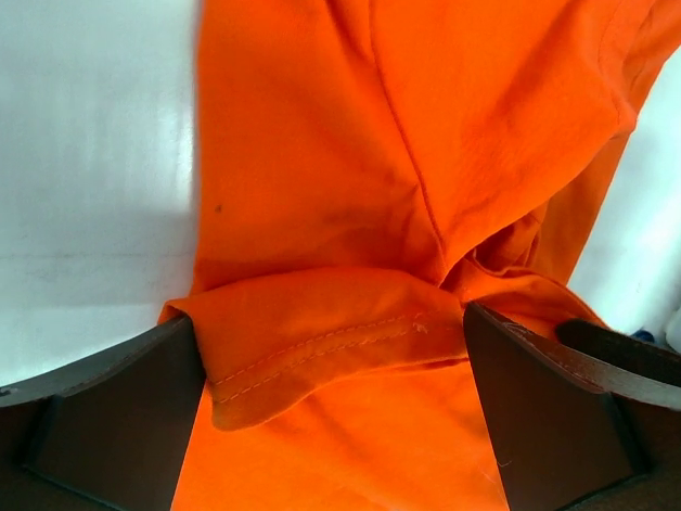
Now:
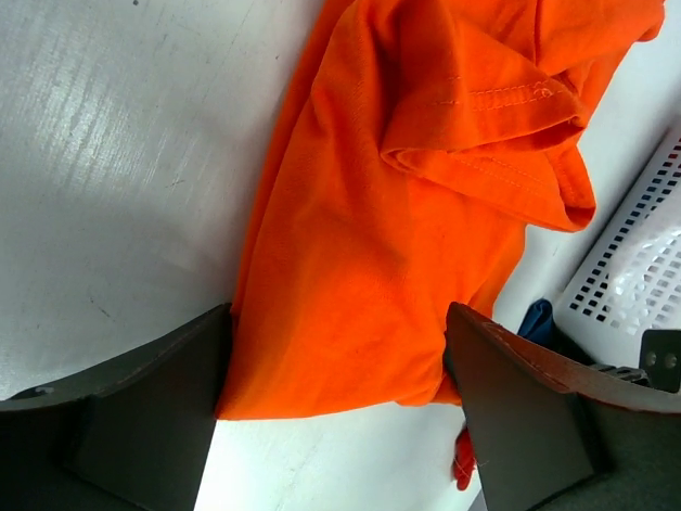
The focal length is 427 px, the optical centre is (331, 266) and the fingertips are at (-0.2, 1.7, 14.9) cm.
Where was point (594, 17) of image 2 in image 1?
[503, 185]
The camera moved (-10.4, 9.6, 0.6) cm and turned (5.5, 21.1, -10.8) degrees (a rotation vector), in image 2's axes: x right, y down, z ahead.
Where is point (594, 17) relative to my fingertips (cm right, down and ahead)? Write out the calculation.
Same point in image 1: (503, 185)
Lens distortion: small
With the camera's turn undone = (503, 185) rotated by (-5.5, -21.1, 10.8) degrees = (344, 248)
Disparity in x = 344 - 594 = -250 px
Pixels from centre = 344 - 331 = 13 px
Depth = (focal length × move right - pixels from centre × move ahead) / disparity = (427 × (-10.4) - 13 × 0.6) / (-250) = (-4440.8 - 7.8) / (-250) = -4448.6 / (-250) = 17.8 cm
Right of the camera ≈ 11.3 cm
Down from the camera ≈ -10.6 cm
From the fingertips = (right, down, depth) - fingertips = (11.3, -10.6, 17.8) - (-0.2, 1.7, 14.9) = (11.5, -12.3, 2.9) cm
Between the fingers? no
